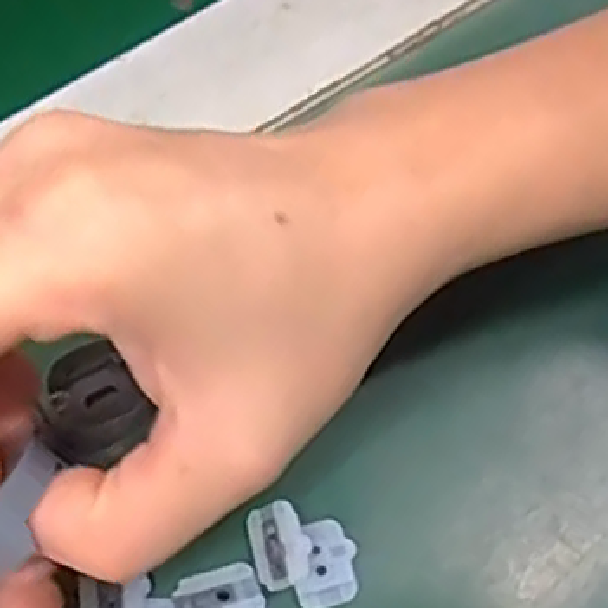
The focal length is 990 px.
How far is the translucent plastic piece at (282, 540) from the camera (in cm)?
25.5
